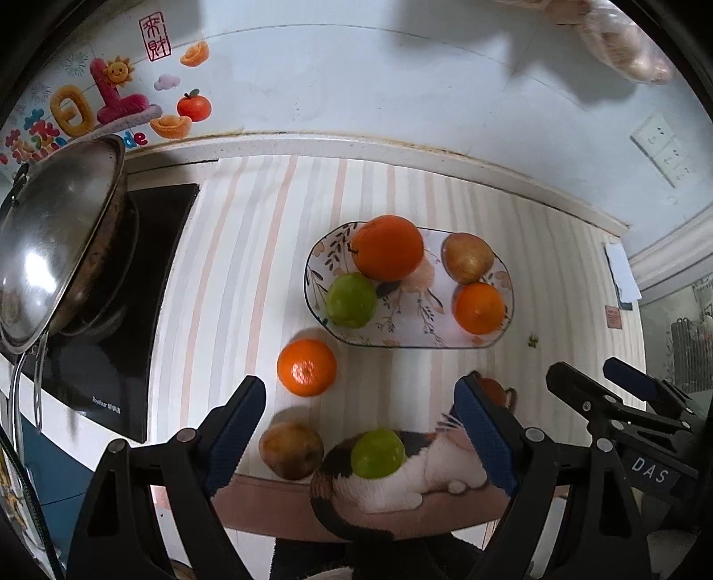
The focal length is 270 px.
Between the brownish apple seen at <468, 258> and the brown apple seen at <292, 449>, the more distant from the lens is the brownish apple.
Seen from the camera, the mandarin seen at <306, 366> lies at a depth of 264 mm.
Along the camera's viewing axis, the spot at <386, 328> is 324 mm out.
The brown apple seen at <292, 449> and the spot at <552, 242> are 539 mm apart.
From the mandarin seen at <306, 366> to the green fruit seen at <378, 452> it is 115 mm.
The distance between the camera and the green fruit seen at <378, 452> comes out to 250 mm.
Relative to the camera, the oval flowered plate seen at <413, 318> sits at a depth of 334 mm.
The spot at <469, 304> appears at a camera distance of 301 mm.
